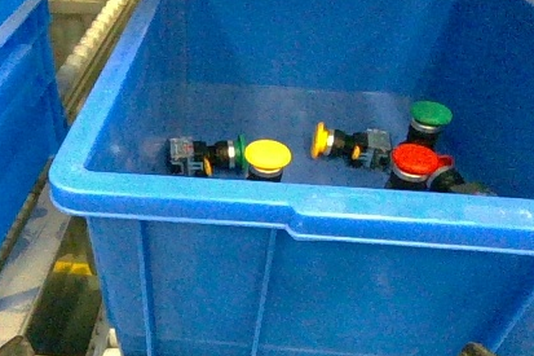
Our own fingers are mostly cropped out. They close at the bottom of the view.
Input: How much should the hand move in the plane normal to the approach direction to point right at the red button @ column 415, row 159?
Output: right 0.199 m and down 0.103 m
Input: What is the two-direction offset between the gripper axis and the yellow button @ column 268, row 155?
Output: right 0.063 m and down 0.104 m
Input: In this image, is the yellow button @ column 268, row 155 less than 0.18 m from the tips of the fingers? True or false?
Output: false
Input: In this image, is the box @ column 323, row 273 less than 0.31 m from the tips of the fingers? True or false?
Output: true
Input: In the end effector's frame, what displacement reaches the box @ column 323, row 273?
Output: right 0.058 m, down 0.076 m and forward 0.142 m
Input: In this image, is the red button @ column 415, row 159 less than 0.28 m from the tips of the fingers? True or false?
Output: false
